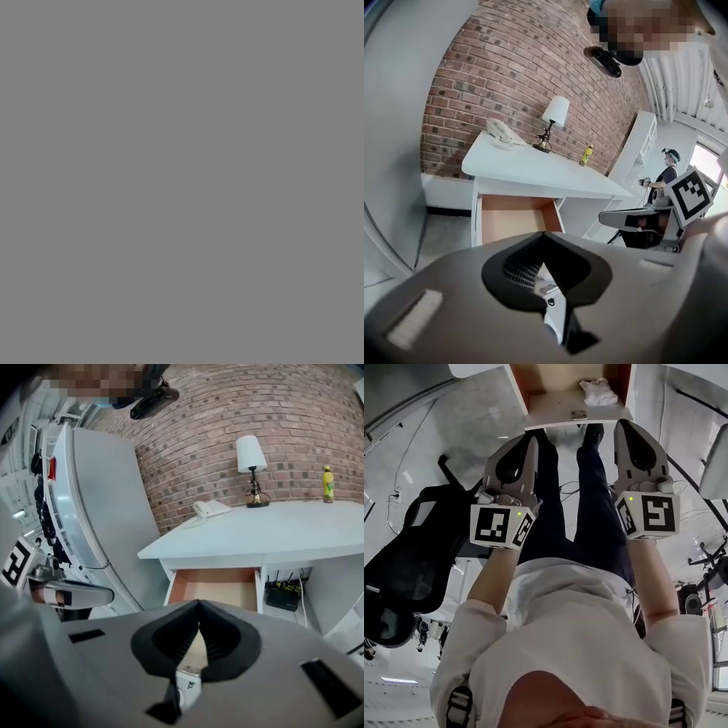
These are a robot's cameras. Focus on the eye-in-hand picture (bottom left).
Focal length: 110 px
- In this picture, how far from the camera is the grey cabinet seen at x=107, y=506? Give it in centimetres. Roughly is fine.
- Approx. 58 centimetres
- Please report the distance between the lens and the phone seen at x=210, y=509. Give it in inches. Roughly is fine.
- Approx. 20 inches
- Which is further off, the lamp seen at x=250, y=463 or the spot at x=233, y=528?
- The lamp seen at x=250, y=463
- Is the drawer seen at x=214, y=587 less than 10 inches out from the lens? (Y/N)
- N
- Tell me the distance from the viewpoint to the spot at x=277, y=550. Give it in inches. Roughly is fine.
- Approx. 6 inches
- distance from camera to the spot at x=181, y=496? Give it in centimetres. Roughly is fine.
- Approx. 81 centimetres
